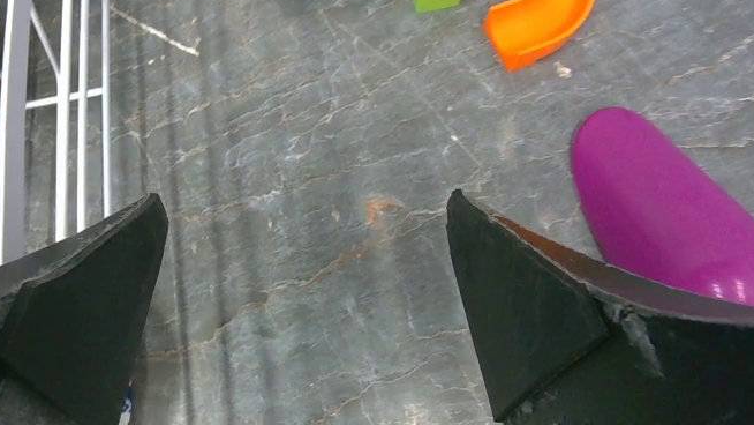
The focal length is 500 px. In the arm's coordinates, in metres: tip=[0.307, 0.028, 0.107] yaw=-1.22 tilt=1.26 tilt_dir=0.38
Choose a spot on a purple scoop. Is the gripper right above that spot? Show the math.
Purple scoop: at (677, 206)
Going straight down, the gripper lands at: (324, 258)
Error right in the image ~ 0.149 m
Error up in the image ~ 0.014 m
Image right, in the arm's axes = (cos(yaw), sin(yaw)) = (cos(-1.22), sin(-1.22)) = (0.344, -0.939)
Image up, in the arm's axes = (-sin(yaw), cos(yaw)) = (0.939, 0.344)
Move = error right * image right + error up * image up = 0.149 * (0.344, -0.939) + 0.014 * (0.939, 0.344) = (0.064, -0.135) m
Target = tip + move = (0.307, 0.028) + (0.064, -0.135) = (0.371, -0.107) m
Length of the move = sqrt(0.064**2 + (-0.135)**2) = 0.149 m
Lined up (within 0.02 m)? 0.149 >= 0.02, so no
